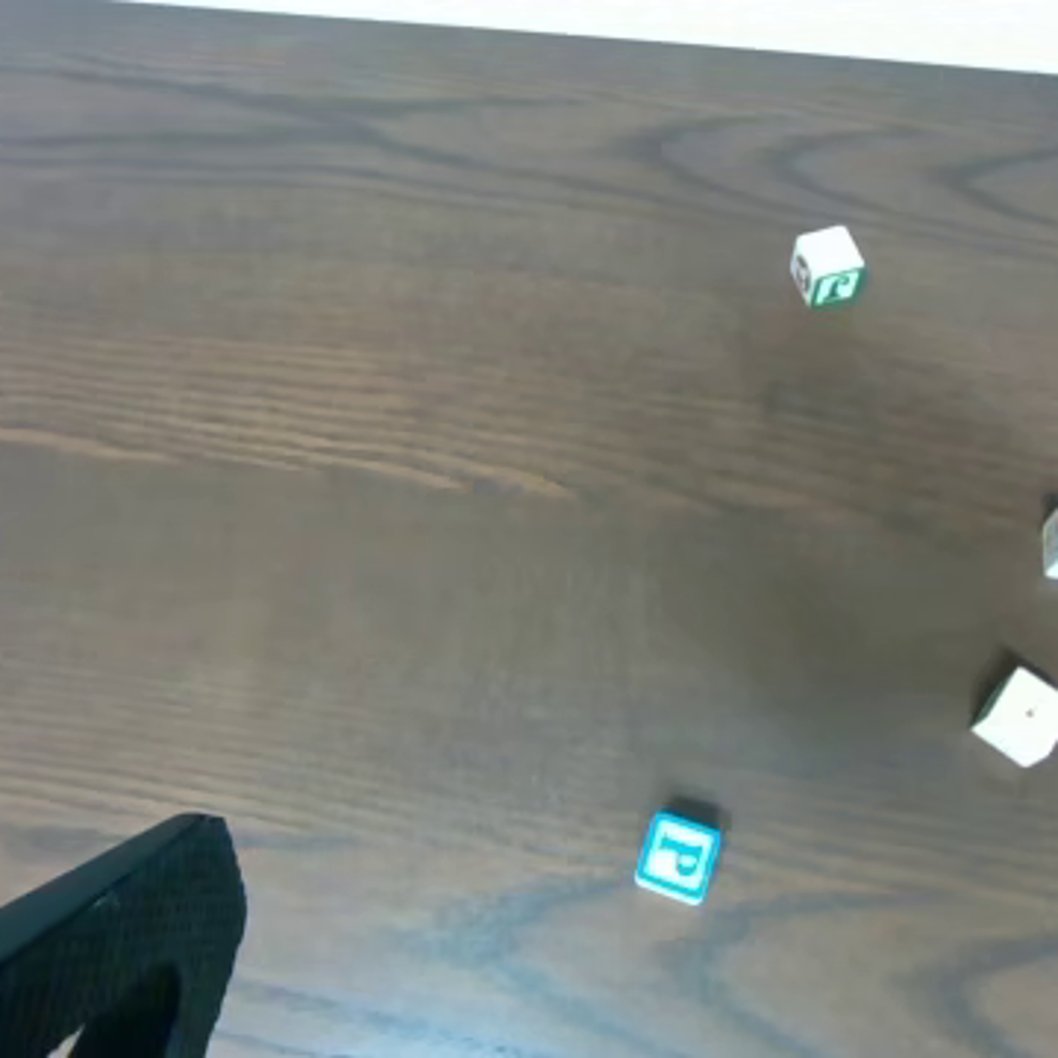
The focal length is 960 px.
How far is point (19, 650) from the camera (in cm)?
46.7
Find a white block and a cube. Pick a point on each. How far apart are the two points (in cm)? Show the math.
White block: pixel (1024, 718), depth ≈ 43.0 cm
Cube: pixel (827, 263), depth ≈ 53.3 cm
Offset in the image plane ≈ 24.5 cm
Depth offset = 53.3 - 43.0 = 10.3 cm
Distance = √(offset in the image plane² + depth offset²) = √(24.5² + 10.3²) = 26.6 cm
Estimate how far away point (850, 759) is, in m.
0.450
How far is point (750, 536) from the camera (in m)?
0.497
